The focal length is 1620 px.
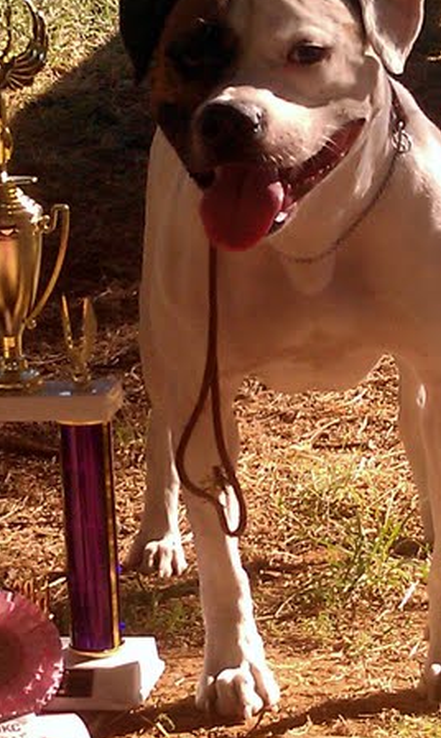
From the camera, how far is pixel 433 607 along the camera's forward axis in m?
2.39

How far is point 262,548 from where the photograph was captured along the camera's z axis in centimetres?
310

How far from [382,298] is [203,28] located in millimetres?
469

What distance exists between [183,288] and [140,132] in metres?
3.17

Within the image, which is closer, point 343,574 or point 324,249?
point 324,249

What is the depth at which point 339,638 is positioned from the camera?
2707mm

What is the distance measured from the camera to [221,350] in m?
2.30

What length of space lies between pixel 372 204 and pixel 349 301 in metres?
0.14

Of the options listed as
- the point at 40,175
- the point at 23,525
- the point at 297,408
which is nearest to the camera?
the point at 23,525

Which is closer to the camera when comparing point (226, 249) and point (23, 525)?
point (226, 249)

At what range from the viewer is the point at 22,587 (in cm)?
270

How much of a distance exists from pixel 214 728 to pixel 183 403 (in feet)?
1.51

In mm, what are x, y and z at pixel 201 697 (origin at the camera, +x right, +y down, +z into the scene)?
(-28, 473, 2368)

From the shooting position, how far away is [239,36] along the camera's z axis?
205 centimetres

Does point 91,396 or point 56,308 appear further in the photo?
point 56,308

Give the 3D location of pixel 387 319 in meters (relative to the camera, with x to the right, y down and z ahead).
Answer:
(0.23, -0.07, 2.29)

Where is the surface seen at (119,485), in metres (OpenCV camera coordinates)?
(-0.21, 0.25, 3.46)

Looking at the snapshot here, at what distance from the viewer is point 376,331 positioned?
231 cm

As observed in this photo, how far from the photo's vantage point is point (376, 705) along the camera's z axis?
7.96 ft

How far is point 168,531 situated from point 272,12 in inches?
48.7

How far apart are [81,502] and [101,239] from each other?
7.76 ft

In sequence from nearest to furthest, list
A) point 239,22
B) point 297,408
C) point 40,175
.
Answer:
1. point 239,22
2. point 297,408
3. point 40,175

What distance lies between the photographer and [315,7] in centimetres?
208
